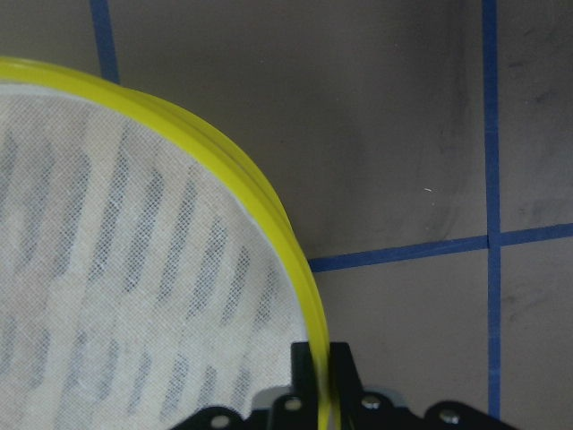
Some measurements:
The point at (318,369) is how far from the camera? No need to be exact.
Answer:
It's 148 mm away.
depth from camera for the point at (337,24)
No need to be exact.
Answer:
That's 256 mm.
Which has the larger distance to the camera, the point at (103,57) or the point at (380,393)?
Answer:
My answer is the point at (103,57).
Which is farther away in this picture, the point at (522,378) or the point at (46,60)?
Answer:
That would be the point at (522,378).
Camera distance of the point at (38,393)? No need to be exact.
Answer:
Close to 177 mm.
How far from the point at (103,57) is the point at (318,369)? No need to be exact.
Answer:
Around 213 mm, point to point.
